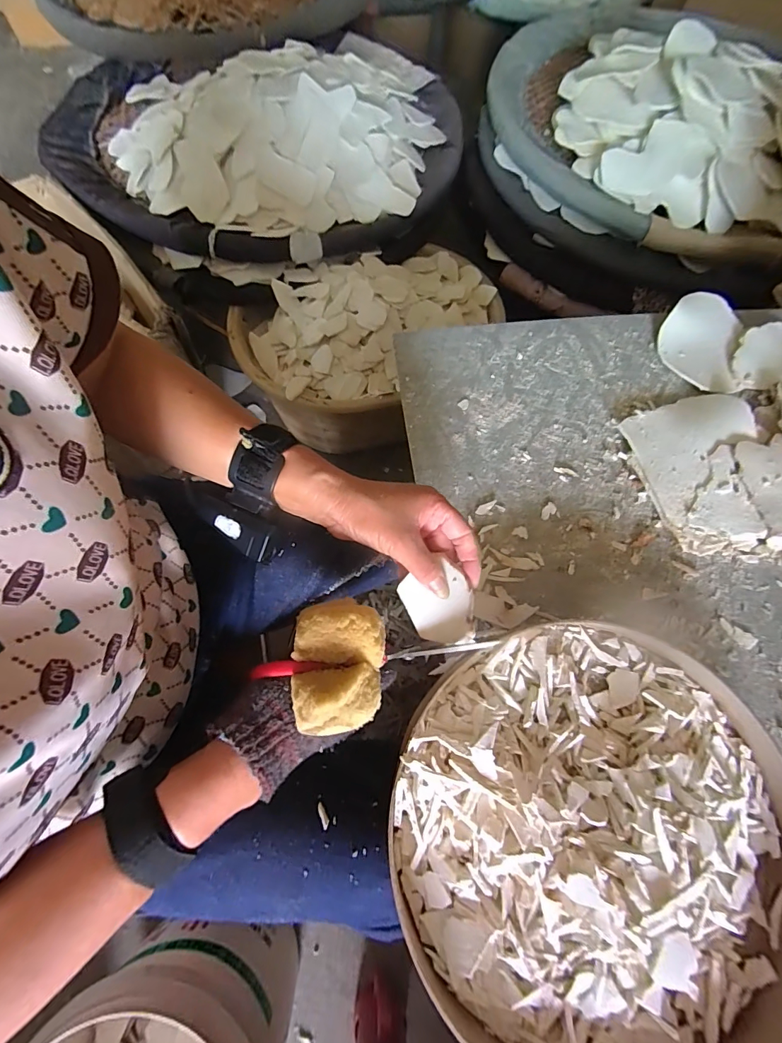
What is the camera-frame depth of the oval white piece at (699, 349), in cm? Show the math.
Opposite edges: (700, 292), (700, 391)
Physical size parallel to the image plane ≈ 12.4 cm
Size in the image = 391 - 292 = 99 px
Focal length ≈ 410 px
Depth = focal length * physical size / size in the image = 410 * 12.4 / 99 = 51.4 cm
